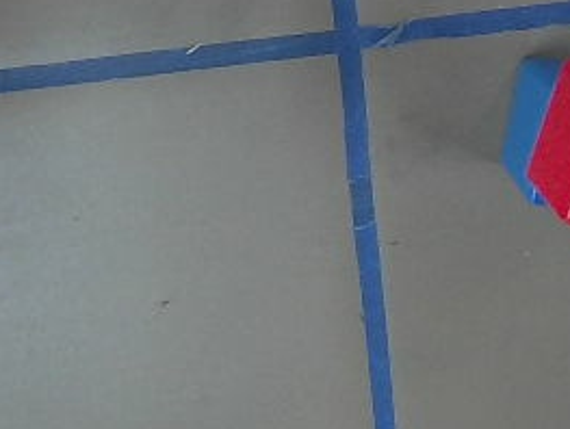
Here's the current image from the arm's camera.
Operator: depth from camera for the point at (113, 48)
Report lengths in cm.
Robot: approximately 41.4 cm
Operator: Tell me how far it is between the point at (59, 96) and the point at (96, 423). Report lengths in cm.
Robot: approximately 15.7 cm
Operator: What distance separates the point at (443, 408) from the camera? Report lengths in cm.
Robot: approximately 48.1 cm
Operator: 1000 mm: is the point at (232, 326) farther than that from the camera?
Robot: nope
